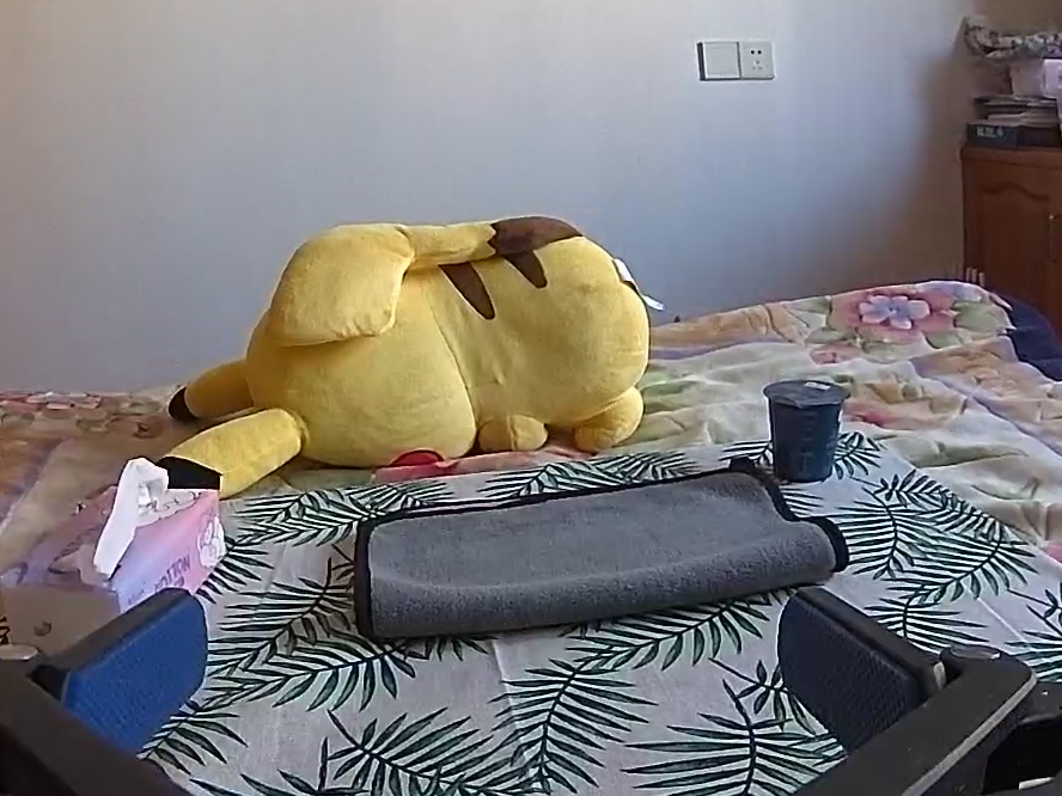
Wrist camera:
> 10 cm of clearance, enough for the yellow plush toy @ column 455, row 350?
No.
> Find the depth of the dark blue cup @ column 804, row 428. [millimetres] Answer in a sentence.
The z-distance from the camera to the dark blue cup @ column 804, row 428 is 652 mm.
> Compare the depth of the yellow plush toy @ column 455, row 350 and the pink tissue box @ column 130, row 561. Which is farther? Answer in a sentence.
Comparing the yellow plush toy @ column 455, row 350 with the pink tissue box @ column 130, row 561, the object at greater depth is the yellow plush toy.
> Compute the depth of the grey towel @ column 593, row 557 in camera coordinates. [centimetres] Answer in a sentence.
Seen from the camera, the grey towel @ column 593, row 557 lies at a depth of 55 cm.
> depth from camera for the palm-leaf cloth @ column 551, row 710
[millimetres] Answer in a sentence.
The palm-leaf cloth @ column 551, row 710 has a depth from the camera of 414 mm.
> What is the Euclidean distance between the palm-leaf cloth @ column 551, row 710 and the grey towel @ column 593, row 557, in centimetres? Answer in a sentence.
The distance of the palm-leaf cloth @ column 551, row 710 from the grey towel @ column 593, row 557 is about 15 cm.
